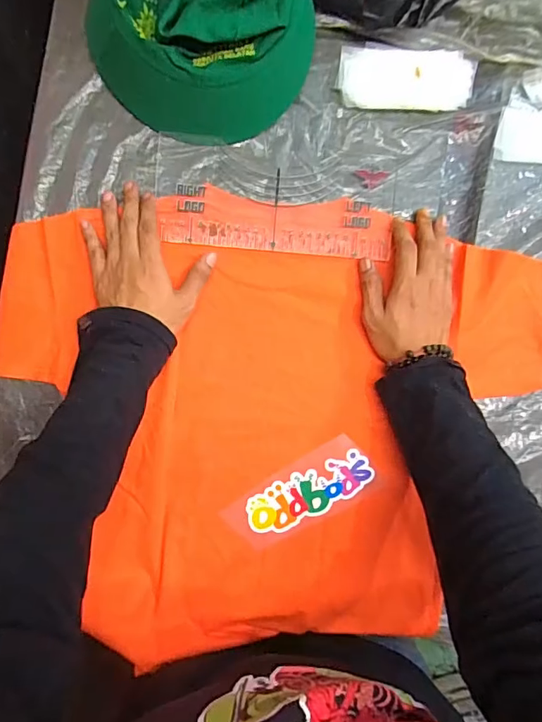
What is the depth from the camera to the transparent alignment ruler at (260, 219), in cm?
51.2
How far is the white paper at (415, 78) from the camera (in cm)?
51.3
